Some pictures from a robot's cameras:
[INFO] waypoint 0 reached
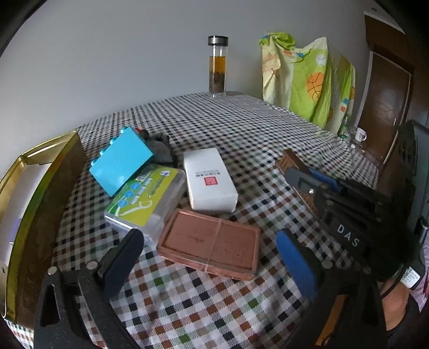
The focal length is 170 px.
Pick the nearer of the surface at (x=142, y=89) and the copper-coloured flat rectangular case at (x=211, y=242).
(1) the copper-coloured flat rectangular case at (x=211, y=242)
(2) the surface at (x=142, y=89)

1

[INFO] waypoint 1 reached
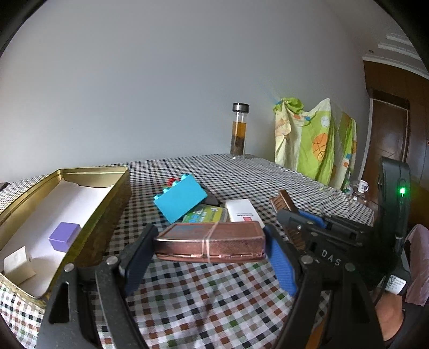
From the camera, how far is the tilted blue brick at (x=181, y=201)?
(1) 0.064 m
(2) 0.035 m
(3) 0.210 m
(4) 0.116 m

3

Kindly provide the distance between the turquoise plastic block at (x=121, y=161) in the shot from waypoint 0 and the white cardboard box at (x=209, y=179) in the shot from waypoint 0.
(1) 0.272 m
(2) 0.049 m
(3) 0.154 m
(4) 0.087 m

4

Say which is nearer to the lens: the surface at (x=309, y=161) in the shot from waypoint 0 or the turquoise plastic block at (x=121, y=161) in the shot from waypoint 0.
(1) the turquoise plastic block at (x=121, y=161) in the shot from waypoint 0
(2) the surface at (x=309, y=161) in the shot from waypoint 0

1

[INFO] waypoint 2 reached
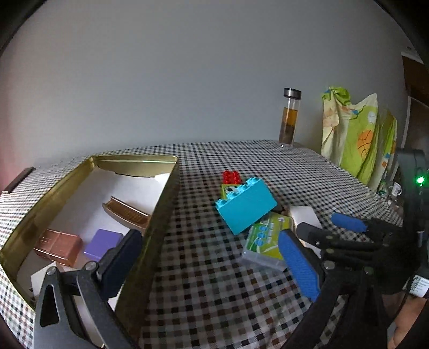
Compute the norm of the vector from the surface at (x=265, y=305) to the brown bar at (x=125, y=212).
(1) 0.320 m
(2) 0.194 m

2

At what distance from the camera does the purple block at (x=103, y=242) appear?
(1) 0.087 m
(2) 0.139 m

2

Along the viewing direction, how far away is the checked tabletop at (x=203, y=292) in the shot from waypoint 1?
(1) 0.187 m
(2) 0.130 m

2

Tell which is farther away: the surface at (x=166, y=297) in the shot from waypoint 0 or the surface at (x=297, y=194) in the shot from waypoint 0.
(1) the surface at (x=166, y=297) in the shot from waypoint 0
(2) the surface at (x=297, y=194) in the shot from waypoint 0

2

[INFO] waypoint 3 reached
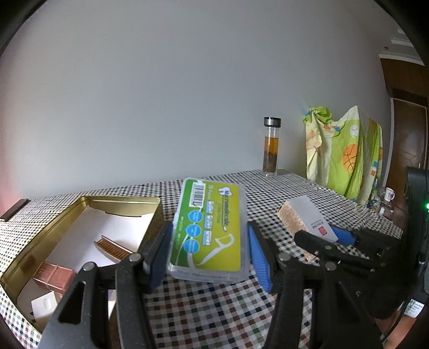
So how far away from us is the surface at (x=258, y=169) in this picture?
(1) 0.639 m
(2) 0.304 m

1

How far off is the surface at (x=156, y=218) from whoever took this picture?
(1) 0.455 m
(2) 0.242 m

2

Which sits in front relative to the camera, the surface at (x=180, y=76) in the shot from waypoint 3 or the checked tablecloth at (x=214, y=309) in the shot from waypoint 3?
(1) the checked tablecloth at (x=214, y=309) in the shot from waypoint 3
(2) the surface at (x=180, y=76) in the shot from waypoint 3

1

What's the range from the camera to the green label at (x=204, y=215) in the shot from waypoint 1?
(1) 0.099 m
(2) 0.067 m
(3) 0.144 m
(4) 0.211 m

4

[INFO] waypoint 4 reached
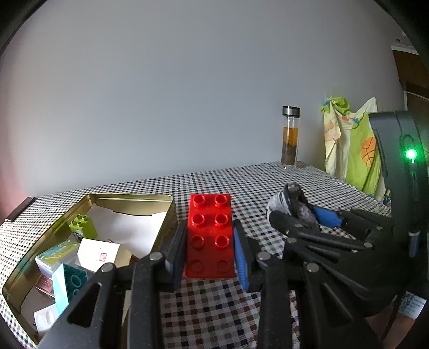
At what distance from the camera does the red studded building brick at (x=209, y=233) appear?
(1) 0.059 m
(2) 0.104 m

2

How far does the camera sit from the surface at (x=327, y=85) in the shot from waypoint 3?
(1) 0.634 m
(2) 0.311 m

1

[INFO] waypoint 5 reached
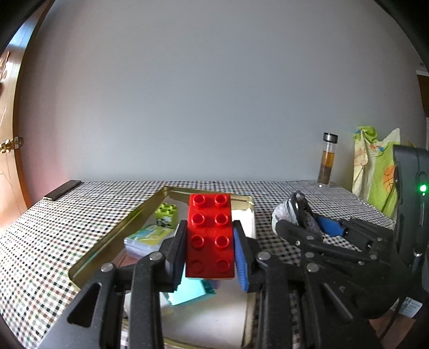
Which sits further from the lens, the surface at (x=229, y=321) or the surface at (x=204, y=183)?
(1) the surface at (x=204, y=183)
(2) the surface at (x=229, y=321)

1

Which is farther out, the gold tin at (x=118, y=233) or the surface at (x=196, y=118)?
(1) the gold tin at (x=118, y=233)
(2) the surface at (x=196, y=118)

2

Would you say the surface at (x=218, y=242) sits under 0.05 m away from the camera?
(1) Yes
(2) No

2

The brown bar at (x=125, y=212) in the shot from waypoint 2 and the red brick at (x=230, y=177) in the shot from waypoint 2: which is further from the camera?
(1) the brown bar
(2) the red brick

2

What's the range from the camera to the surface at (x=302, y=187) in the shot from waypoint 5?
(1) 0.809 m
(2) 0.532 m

2

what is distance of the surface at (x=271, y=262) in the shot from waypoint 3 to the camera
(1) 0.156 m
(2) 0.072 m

2

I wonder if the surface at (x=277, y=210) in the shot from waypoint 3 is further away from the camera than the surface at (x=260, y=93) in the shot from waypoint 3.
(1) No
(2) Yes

1

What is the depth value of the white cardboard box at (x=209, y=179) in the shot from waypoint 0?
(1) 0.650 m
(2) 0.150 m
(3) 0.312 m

2

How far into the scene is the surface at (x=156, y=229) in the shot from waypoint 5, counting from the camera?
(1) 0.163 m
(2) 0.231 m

2

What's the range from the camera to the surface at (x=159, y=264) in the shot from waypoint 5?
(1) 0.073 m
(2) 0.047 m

1

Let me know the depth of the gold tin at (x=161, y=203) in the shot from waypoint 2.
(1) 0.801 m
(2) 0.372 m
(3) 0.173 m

3

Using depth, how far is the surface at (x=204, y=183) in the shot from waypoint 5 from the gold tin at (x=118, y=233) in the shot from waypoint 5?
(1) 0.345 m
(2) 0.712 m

1

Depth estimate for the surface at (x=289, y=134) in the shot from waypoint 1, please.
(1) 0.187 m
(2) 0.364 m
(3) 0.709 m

3

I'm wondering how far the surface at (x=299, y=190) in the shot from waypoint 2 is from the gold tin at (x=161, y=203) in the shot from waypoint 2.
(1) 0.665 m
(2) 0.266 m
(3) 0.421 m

2

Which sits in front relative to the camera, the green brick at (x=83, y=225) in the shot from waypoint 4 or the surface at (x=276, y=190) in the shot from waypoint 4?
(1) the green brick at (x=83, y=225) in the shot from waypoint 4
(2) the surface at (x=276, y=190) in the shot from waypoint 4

1

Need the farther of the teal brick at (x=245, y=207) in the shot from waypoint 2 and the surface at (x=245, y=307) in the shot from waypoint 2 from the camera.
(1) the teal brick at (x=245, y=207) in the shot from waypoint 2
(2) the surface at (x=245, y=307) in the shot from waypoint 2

1

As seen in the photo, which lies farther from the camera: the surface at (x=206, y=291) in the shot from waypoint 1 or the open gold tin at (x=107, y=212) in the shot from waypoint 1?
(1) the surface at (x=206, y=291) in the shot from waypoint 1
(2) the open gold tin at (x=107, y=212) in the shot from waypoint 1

2

